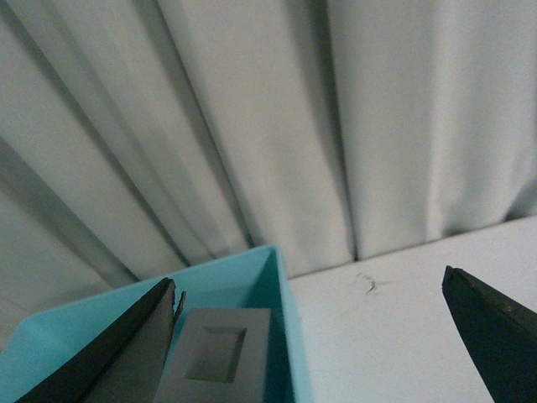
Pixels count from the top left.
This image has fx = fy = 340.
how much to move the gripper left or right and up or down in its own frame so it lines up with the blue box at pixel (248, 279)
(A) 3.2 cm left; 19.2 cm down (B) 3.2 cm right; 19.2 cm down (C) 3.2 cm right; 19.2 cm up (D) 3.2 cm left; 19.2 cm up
(A) 3.2 cm left; 19.2 cm down
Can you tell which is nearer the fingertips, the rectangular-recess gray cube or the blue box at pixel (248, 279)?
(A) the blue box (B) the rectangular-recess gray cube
(B) the rectangular-recess gray cube
